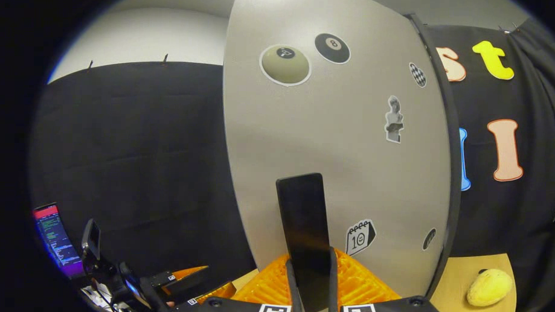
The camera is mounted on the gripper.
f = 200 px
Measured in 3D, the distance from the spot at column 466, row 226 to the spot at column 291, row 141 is 875 mm.
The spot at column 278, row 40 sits 146 mm from the camera.
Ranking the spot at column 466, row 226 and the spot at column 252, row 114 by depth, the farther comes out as the spot at column 466, row 226.
